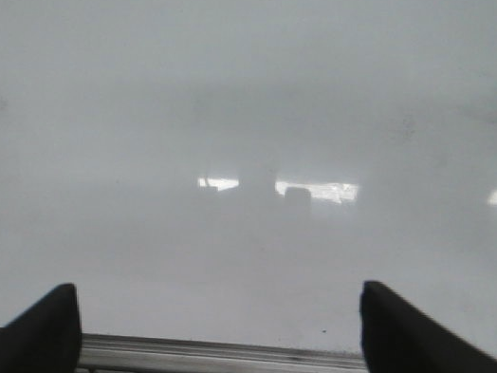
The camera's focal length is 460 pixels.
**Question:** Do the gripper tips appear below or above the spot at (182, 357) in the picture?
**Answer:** above

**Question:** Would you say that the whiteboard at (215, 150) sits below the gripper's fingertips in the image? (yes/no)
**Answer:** no

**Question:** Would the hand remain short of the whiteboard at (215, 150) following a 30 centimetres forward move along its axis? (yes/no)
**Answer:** no

